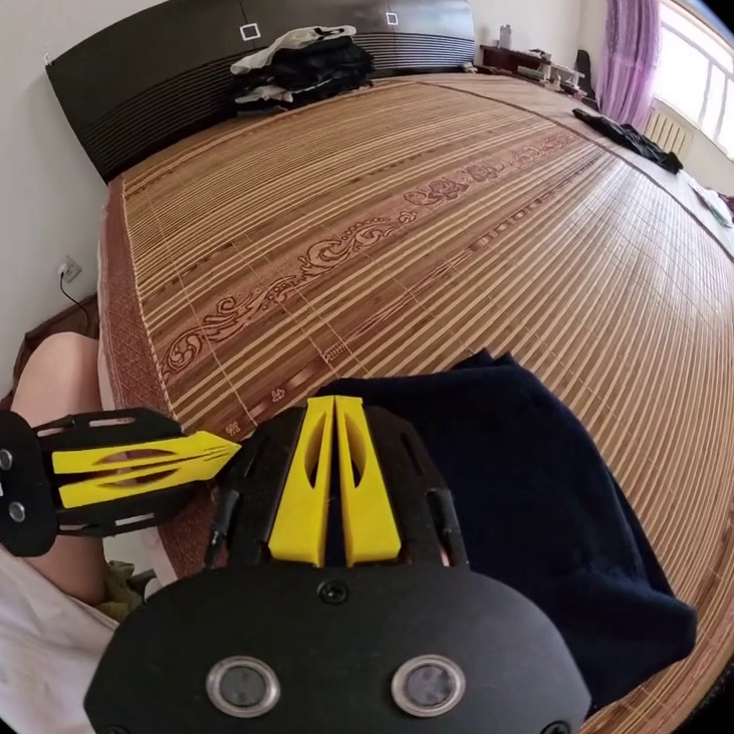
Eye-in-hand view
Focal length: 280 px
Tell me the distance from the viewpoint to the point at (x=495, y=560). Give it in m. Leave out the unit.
0.161
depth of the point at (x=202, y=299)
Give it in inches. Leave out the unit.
11.8
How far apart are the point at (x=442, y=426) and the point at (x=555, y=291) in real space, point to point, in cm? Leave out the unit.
22.6
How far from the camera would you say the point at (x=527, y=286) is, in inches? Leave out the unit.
11.3
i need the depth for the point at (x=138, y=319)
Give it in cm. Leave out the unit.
28.7
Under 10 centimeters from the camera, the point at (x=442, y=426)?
no
